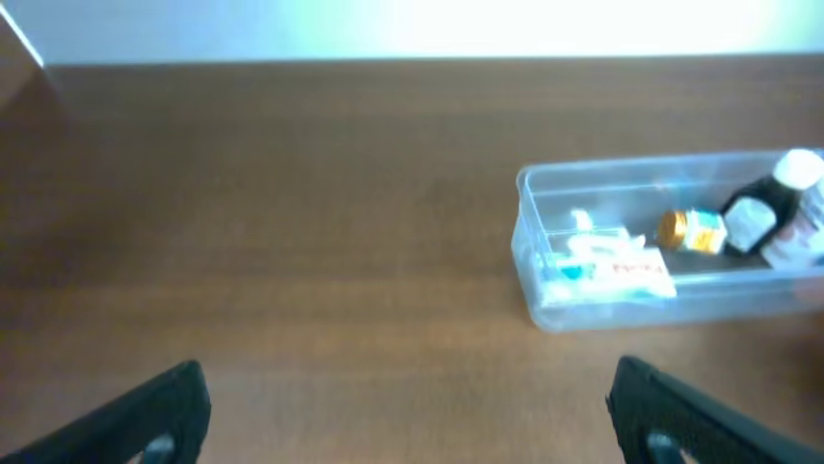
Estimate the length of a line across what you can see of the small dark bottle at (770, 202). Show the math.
Real size ≈ 4.5 cm
Opposite edges: (752, 183), (787, 220)
Apparent size = √((787 - 752)² + (220 - 183)²) = 51 px
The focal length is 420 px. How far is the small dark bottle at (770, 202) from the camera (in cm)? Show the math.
Distance = focal length · real size / apparent size = 420 · 4.5 / 51 = 37.1 cm
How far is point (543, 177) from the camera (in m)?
0.384
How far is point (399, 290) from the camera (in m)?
0.413
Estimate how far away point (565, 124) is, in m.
0.582
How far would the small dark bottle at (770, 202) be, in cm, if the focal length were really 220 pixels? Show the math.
Distance = focal length · real size / apparent size = 220 · 4.5 / 51 = 19.4 cm
